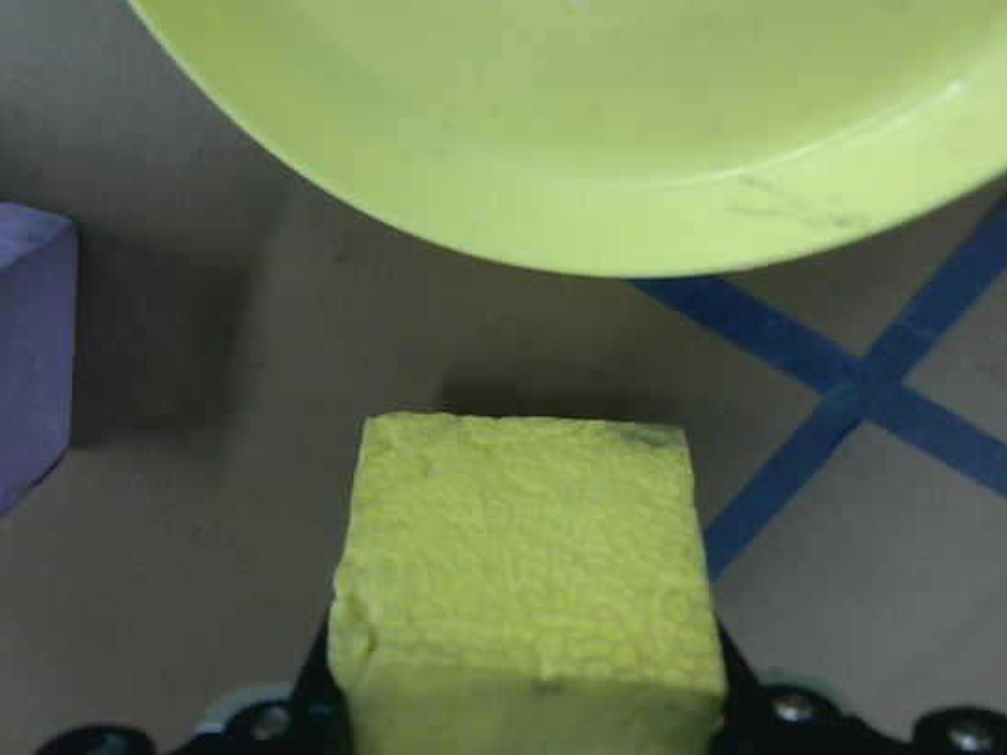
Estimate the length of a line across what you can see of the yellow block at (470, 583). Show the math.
Physical span ≈ 6.0 cm
Edge pixels: (334, 583), (708, 583)
Span in the image = 708 - 334 = 374 px
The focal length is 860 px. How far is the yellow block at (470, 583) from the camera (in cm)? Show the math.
Distance = focal length × physical span / span in the image = 860 × 6.0 / 374 = 13.8 cm
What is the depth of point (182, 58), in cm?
13.4
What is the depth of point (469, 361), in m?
0.176
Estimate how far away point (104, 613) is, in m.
0.217
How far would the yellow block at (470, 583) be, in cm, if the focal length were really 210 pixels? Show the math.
Distance = focal length × physical span / span in the image = 210 × 6.0 / 374 = 3.4 cm
